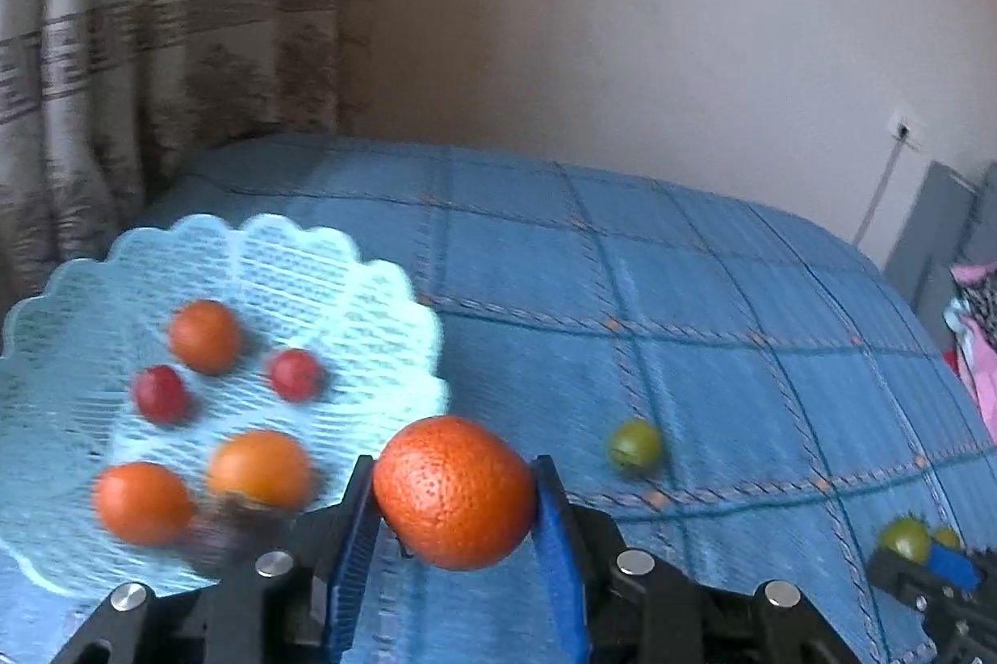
Is the green tomato at 633,445 a place that the orange at 454,489 reaches by moving closer to the camera or farther from the camera? Farther
In the frame, is the light blue lattice basket at 54,413 to the right or to the left of the green tomato at 633,445? Left
Would a robot that picked up the light blue lattice basket at 54,413 and carried it to the orange at 454,489 need to move it farther from the camera or closer to the camera? Closer
